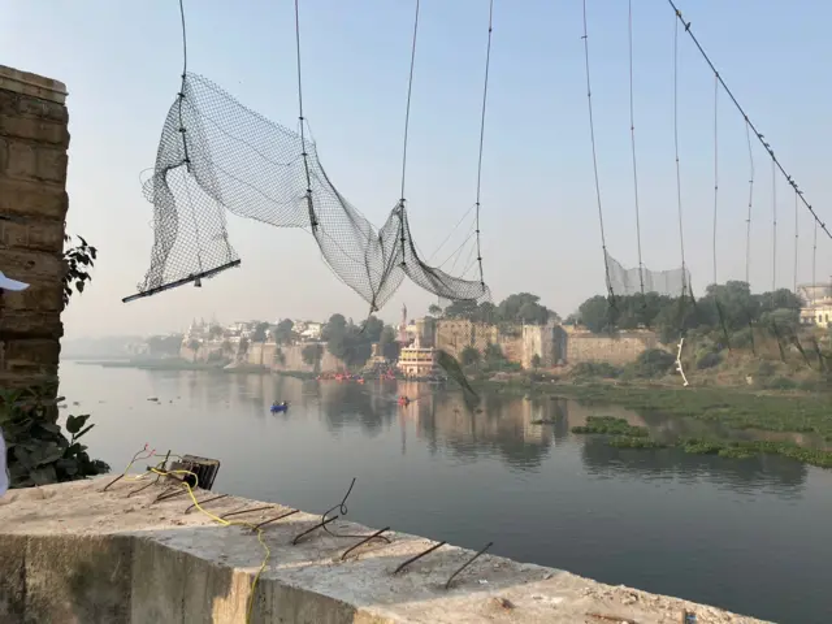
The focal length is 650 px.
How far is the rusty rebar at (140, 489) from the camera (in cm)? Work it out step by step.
Edges: (127, 495), (157, 480)
True span ≈ 20.9 cm
Span in the image = √((157 − 127)² + (495 − 480)²) = 34 px
Distance = focal length × true span / span in the image = 650 × 20.9 / 34 = 399.6 cm
